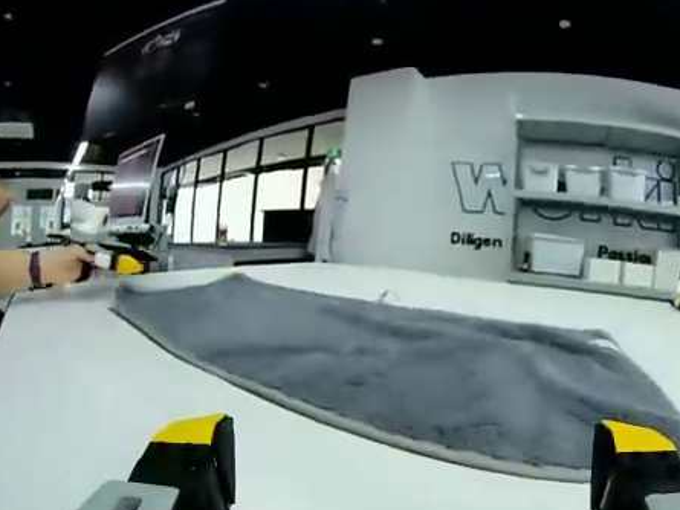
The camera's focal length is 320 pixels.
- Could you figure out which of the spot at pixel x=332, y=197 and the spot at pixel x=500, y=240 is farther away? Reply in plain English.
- The spot at pixel x=332, y=197, I'd say.
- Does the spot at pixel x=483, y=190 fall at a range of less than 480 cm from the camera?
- Yes.
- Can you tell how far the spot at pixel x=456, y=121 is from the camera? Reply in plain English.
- Around 267 cm.
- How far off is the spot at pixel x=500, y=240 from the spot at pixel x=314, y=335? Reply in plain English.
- Best guess: 253 cm.
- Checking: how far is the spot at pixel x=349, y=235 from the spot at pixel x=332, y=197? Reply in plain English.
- Straight line: 42 cm.
